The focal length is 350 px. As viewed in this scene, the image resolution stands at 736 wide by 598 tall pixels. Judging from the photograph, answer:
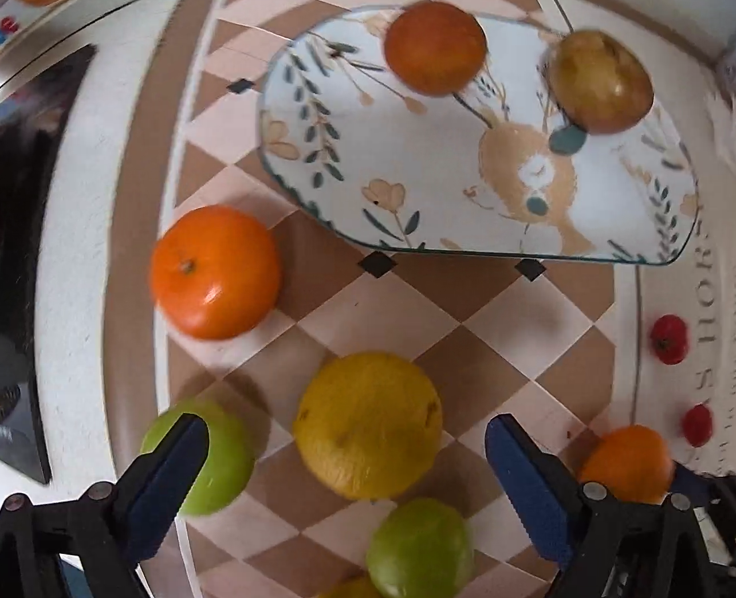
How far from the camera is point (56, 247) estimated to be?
0.579 ft

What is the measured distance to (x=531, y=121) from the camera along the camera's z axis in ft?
0.564

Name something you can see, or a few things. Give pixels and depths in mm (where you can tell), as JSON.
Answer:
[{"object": "green apple", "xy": [205, 459]}, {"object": "yellow citrus", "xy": [369, 425], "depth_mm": 116}, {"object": "orange fruit", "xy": [433, 45], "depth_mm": 129}, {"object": "patterned oval plate", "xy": [400, 155], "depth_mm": 170}, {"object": "tangerine", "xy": [217, 274], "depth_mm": 129}]

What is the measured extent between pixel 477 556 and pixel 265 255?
20.5 cm

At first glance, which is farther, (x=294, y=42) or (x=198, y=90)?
(x=198, y=90)

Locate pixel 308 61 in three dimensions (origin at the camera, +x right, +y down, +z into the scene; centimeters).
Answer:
(-3.1, -13.3, 16.2)

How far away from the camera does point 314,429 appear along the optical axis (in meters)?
0.120

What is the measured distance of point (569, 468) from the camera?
16.6 centimetres

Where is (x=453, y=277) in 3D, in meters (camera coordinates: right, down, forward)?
(0.043, -0.011, 0.173)

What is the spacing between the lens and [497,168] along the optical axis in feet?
0.556

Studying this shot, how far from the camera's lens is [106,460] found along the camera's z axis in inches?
6.54

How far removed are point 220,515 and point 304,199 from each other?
0.181 meters

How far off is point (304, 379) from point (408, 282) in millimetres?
71

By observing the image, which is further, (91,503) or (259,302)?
(259,302)

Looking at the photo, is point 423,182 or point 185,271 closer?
point 185,271

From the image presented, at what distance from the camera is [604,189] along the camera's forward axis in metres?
0.168

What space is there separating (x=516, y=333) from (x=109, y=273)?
0.240m

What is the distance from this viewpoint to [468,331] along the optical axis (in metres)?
0.171
